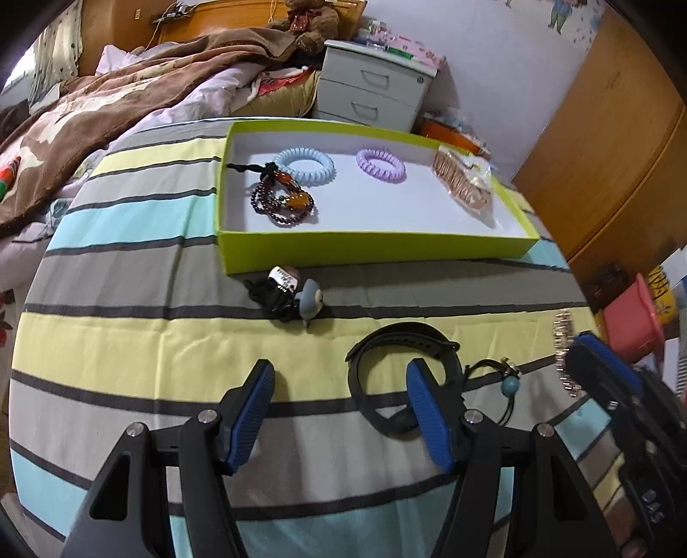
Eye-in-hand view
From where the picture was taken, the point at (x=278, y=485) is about 95 mm away.
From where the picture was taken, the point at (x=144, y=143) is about 202 mm away.
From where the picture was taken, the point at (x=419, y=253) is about 173 mm away.
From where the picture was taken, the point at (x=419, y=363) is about 110 mm away.
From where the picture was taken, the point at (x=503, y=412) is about 137 mm away.
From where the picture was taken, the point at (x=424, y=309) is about 164 mm away.
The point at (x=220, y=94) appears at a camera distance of 431 mm.
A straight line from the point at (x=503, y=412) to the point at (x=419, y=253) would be 124 mm long.
